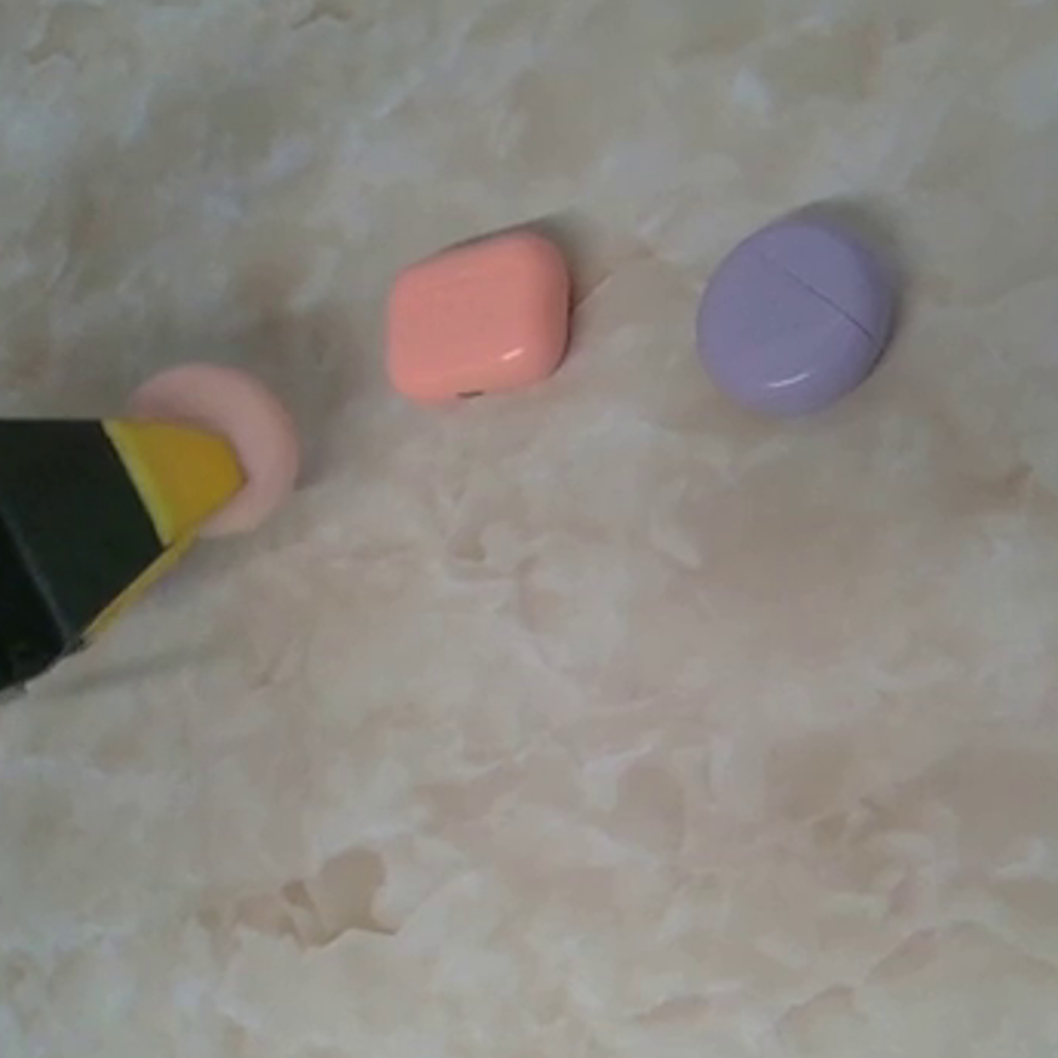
The purple case near (795, 320) width? Tell me briefly.
Around 4.8 cm across.
Depth reading at the pale pink earbud near (216, 397)? Tell me briefly.
It's 34.2 cm away.
Give the depth of the purple case near (795, 320) relative to the camera. Tell me briefly.
Depth: 29.4 cm.
